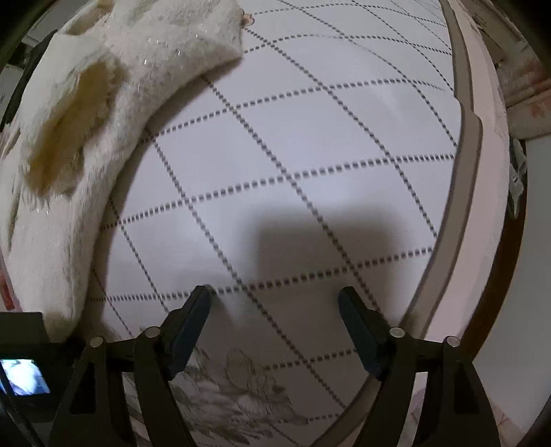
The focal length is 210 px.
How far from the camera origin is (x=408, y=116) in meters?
0.107

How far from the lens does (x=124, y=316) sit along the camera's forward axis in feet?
0.434

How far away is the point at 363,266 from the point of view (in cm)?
11.9

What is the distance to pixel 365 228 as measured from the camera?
116 mm

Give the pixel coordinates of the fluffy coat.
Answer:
(69, 137)

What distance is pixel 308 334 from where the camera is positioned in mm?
124

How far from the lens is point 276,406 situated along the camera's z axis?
12.9cm

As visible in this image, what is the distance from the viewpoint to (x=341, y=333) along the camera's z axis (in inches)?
4.83

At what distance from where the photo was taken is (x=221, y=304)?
0.125 metres
